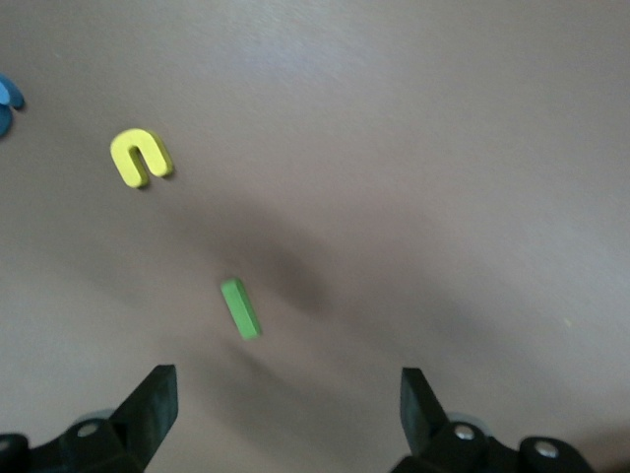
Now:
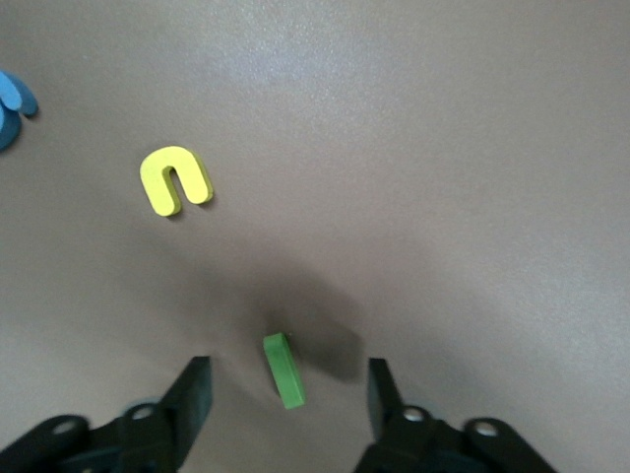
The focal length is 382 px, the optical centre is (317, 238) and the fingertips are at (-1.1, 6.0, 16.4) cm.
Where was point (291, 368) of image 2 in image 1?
[246, 307]
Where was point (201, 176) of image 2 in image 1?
[160, 154]
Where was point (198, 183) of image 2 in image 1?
[158, 159]
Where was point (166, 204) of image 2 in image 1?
[134, 177]
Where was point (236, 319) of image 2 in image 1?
[198, 268]
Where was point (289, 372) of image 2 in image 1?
[244, 310]
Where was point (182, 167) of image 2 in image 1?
[144, 146]
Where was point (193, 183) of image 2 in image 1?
[154, 159]
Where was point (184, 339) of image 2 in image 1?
[149, 283]
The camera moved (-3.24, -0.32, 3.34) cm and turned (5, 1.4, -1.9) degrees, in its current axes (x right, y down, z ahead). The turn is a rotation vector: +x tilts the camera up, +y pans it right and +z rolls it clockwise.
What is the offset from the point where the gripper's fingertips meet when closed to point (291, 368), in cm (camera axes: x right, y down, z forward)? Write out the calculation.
Same point in image 1: (246, 307)
Lens distortion: small
With the camera's turn undone = (246, 307) rotated by (-5, -1.4, 1.9) degrees = (232, 340)
Shift in x = 232 - 291 = -59 px
Pixels from centre = 232 - 317 = -85 px
Depth = (focal length * move right - pixels from centre * move ahead) / shift = (382 * (-3.24) - (-85) * 3.34) / (-59) = (-1237.68 - (-283.9)) / (-59) = -953.78 / (-59) = 16.2 cm
Right of the camera = (x - centre x) * depth / focal length = (291 - 317) * 16.2 / 382 = -1.1 cm
Down from the camera = (y - centre y) * depth / focal length = (368 - 238) * 16.2 / 382 = 5.5 cm
Offset = (right, down, depth) - fingertips = (-1.1, 5.5, 16.2) - (-1.1, 6.0, 16.4) = (0.0, -0.5, -0.2) cm
Between the fingers? yes
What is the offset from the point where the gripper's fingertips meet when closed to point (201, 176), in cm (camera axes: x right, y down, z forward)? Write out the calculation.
Same point in image 1: (160, 154)
Lens distortion: small
With the camera's turn undone = (160, 154) rotated by (-5, -1.4, 1.9) degrees = (154, 182)
Shift in x = 154 - 201 = -47 px
Pixels from centre = 154 - 317 = -163 px
Depth = (focal length * move right - pixels from centre * move ahead) / shift = (382 * (-3.24) - (-163) * 3.34) / (-47) = (-1237.68 - (-544.42)) / (-47) = -693.26 / (-47) = 14.8 cm
Right of the camera = (x - centre x) * depth / focal length = (201 - 317) * 14.8 / 382 = -4.5 cm
Down from the camera = (y - centre y) * depth / focal length = (176 - 238) * 14.8 / 382 = -2.4 cm
Offset = (right, down, depth) - fingertips = (-4.5, -2.4, 14.8) - (-1.1, 6.0, 16.4) = (-3.4, -8.4, -1.6) cm
Between the fingers? no
